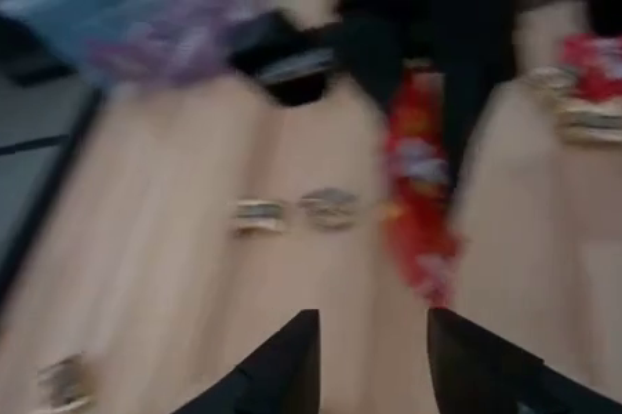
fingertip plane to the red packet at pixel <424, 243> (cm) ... 4.3
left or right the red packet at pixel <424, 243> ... right
